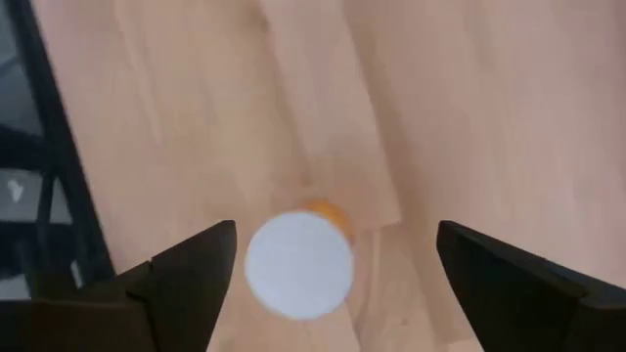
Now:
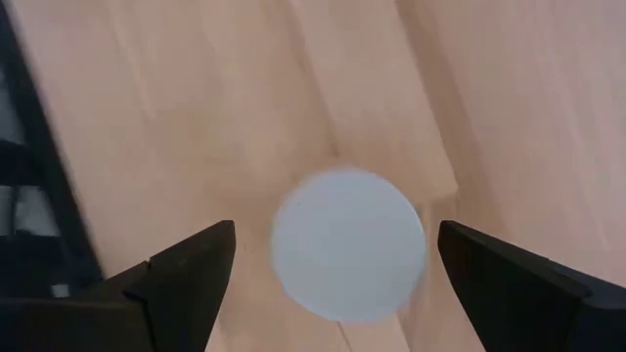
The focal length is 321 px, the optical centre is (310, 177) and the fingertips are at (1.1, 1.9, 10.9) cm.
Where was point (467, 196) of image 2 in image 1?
[408, 225]
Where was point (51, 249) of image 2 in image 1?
[67, 236]
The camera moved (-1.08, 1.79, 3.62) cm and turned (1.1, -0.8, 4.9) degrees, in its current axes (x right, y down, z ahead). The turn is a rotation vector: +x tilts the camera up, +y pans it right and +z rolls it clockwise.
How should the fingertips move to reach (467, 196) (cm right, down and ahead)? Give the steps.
Match in image 1: (408, 225)
Lens distortion: small
With the camera's turn undone = (408, 225) rotated by (-1.1, 0.8, -4.9) degrees = (417, 223)
Parallax in x = 417 - 467 = -50 px
Pixels from centre = 417 - 310 = 107 px
Depth = (focal length × move right - pixels from centre × move ahead) / parallax = (321 × (-1.08) - 107 × 3.62) / (-50) = (-346.68 - 387.34) / (-50) = -734.02 / (-50) = 14.7 cm
Right of the camera = (x - centre x) × depth / focal length = (467 - 310) × 14.7 / 321 = 7.2 cm
Down from the camera = (y - centre y) × depth / focal length = (196 - 177) × 14.7 / 321 = 0.9 cm
From the fingertips = (right, down, depth) - fingertips = (7.2, 0.9, 14.7) - (1.1, 1.9, 10.9) = (6.1, -1.0, 3.8) cm
Between the fingers? no
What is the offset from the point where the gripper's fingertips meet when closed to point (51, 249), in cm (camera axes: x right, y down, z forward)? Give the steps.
Match in image 1: (67, 236)
Lens distortion: small
With the camera's turn undone = (67, 236) rotated by (-1.1, 0.8, -4.9) degrees = (79, 262)
Parallax in x = 79 - 51 = 28 px
Pixels from centre = 79 - 310 = -231 px
Depth = (focal length × move right - pixels from centre × move ahead) / parallax = (321 × (-1.08) - (-231) × 3.62) / 28 = (-346.68 - (-836.22)) / 28 = 489.54 / 28 = 17.5 cm
Right of the camera ≈ -14.3 cm
Down from the camera ≈ 4.0 cm
From the fingertips = (right, down, depth) - fingertips = (-14.3, 4.0, 17.5) - (1.1, 1.9, 10.9) = (-15.4, 2.1, 6.6) cm
Between the fingers? no
